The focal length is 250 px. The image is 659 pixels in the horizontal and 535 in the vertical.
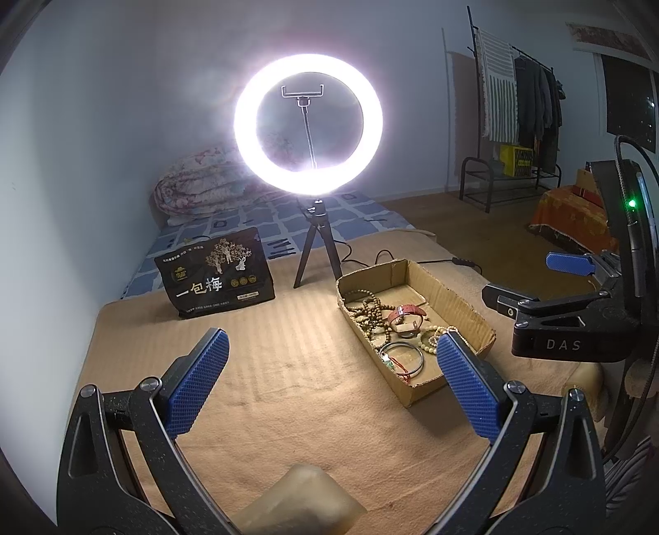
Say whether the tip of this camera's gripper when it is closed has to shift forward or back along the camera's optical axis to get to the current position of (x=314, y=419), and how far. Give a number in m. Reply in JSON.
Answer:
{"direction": "forward", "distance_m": 0.170}

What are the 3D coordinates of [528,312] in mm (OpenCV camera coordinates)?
(119, 32, 116)

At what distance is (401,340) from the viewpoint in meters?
0.395

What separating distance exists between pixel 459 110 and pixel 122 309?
2.576m

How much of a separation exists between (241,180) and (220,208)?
0.169 meters

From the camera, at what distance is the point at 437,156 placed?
193.9cm

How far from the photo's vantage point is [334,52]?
1.310 meters

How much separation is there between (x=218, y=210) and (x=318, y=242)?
2.106 feet

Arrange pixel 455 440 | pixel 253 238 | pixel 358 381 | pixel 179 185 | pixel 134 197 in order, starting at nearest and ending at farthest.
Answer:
pixel 455 440
pixel 358 381
pixel 253 238
pixel 134 197
pixel 179 185

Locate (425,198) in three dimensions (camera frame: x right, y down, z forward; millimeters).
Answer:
(818, -527, 2030)

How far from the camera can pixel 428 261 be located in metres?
0.611

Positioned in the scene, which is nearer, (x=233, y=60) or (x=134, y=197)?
(x=134, y=197)

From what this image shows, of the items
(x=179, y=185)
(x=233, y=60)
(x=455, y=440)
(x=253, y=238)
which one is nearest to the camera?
(x=455, y=440)

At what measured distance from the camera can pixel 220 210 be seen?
1.132 meters

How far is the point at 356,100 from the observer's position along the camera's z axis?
0.380 meters

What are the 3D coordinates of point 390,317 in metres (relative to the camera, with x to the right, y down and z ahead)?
(0.099, 0.096, 0.403)

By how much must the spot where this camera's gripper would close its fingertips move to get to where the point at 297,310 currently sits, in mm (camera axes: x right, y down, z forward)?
(-65, 68, 371)

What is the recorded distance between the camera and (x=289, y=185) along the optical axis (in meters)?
0.439

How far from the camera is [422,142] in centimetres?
183.6

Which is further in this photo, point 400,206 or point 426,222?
point 400,206

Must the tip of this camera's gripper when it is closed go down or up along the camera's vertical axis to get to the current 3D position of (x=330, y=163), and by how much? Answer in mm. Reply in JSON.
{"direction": "up", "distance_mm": 209}

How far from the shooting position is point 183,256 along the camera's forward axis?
0.461 m

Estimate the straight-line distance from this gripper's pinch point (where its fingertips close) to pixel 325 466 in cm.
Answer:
24.7

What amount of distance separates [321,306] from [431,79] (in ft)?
6.793

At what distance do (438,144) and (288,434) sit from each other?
2240 millimetres

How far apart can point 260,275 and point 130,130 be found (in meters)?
0.987
